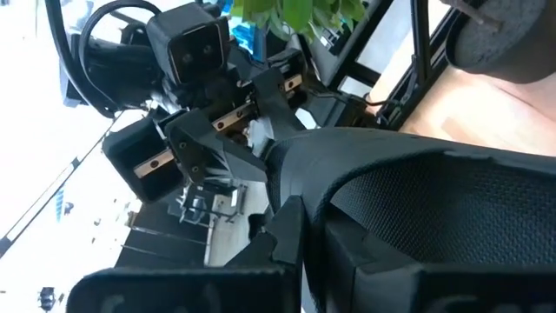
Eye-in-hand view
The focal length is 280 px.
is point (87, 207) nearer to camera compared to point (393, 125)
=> no
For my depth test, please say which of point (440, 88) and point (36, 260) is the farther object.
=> point (36, 260)
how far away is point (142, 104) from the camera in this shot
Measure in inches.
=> 10.8 in
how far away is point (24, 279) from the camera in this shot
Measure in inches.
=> 149.9 in
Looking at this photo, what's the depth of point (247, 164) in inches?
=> 7.3 in
